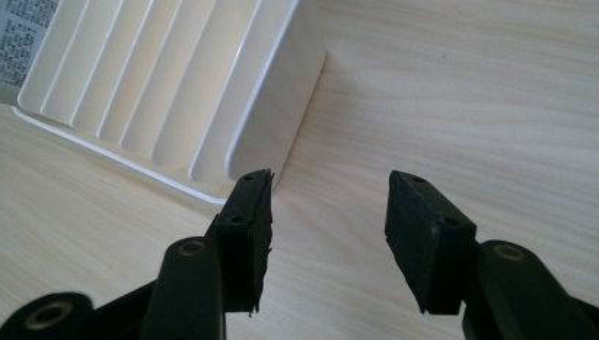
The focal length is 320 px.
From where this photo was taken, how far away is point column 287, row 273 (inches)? 8.7in or so.
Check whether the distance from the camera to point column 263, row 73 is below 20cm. yes
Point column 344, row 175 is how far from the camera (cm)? The camera is 21.9cm from point column 344, row 175.
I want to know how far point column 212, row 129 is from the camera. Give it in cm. 17.8cm.
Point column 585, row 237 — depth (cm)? Close to 17.8cm.
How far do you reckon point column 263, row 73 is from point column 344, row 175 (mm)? Around 102mm.
